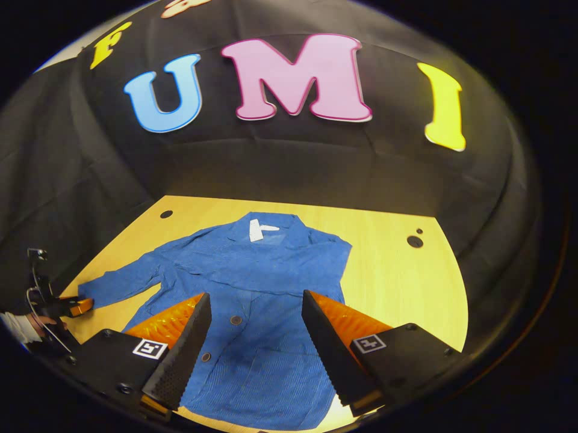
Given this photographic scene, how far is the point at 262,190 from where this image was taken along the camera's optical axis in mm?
639

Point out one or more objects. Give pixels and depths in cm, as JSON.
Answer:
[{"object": "black cloth wall", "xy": [287, 169], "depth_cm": 56.2}, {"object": "wooden table", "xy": [394, 282], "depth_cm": 36.2}, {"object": "blue button-up garment", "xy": [256, 271], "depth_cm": 39.7}]

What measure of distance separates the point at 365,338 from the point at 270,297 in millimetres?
297

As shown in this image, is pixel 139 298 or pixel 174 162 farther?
pixel 174 162

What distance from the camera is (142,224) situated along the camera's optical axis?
0.561m

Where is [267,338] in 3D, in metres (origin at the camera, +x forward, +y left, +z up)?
(0.258, 0.024, -0.230)

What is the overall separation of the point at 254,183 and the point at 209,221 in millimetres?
205

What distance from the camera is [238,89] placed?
0.390 m

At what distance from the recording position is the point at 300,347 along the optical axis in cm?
24.5

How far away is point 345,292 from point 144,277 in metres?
0.466

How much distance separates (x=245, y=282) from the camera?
14.51 inches

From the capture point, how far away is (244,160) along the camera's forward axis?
0.559 m

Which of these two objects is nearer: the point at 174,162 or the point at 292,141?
the point at 292,141

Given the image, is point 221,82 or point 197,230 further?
point 197,230

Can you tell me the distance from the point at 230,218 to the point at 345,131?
45.4 centimetres

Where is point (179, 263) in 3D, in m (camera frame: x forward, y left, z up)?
(0.403, 0.265, -0.133)

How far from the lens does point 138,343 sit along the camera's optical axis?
48mm

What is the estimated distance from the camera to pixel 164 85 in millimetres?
362
